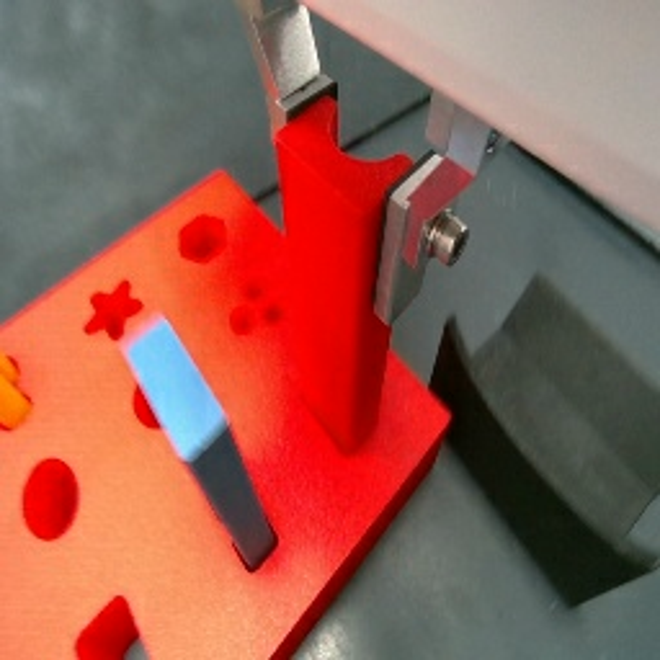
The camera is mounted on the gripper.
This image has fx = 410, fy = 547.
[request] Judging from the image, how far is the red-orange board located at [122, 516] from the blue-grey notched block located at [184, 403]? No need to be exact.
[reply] 120 mm
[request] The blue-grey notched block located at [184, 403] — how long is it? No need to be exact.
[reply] 101 mm
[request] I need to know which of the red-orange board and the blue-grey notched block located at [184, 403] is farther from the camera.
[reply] The red-orange board
